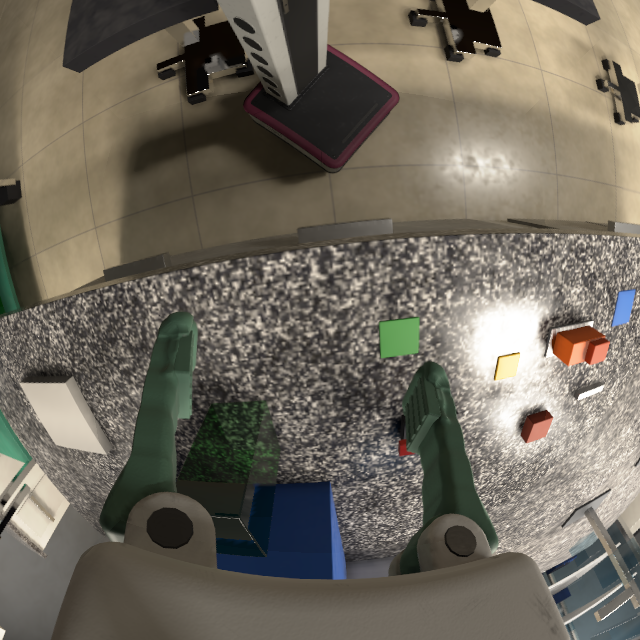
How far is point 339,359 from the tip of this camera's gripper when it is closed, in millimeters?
307

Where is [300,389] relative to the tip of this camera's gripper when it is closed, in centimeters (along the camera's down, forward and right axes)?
(8.9, 32.4, -2.5)

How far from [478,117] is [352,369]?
4.307 ft

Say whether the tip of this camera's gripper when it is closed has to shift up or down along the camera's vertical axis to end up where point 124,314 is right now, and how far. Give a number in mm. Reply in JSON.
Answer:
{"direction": "up", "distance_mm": 29}

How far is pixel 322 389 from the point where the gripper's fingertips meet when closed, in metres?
0.336

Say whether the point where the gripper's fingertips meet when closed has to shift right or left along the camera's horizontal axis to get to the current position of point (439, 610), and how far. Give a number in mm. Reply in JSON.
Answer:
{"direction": "right", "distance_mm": 24}

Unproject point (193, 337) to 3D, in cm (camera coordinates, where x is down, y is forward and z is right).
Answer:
(0.7, 11.2, -5.1)

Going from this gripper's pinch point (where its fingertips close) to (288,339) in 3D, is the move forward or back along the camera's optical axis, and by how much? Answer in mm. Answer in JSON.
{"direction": "forward", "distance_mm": 290}

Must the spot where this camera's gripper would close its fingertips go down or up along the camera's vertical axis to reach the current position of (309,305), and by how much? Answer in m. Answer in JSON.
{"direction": "up", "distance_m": 0.040}

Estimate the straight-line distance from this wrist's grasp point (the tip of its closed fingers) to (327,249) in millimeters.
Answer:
266

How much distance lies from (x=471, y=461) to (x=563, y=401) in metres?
0.254

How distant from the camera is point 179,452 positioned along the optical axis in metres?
0.526

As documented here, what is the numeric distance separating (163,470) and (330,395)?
1.376ft

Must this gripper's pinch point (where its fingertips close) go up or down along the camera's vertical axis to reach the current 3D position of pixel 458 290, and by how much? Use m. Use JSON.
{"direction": "up", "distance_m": 0.063}

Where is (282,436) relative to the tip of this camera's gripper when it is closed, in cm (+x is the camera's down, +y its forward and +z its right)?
(18.7, 36.5, -6.1)

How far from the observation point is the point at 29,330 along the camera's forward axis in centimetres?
42.0

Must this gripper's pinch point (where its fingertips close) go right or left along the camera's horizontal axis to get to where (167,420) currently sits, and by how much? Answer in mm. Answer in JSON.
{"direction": "left", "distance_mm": 36}

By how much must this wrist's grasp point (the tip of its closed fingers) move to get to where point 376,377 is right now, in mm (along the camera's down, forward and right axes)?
(69, 316, 94)

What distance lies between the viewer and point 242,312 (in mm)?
408

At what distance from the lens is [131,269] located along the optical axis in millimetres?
739
